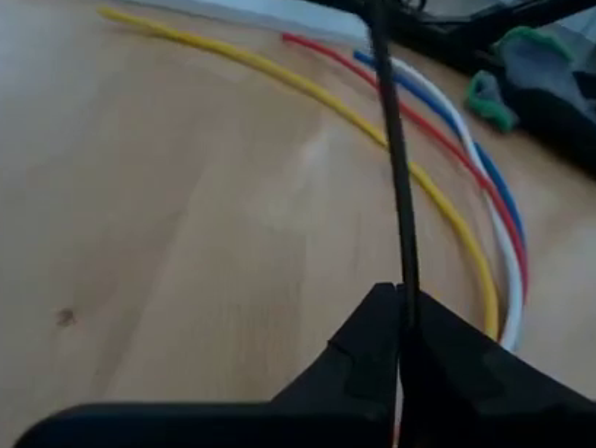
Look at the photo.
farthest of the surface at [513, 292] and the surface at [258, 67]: The surface at [258, 67]
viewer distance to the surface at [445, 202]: 9 in
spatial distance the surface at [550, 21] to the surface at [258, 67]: 11 in
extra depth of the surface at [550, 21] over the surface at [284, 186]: 7 in
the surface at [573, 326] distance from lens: 8 in
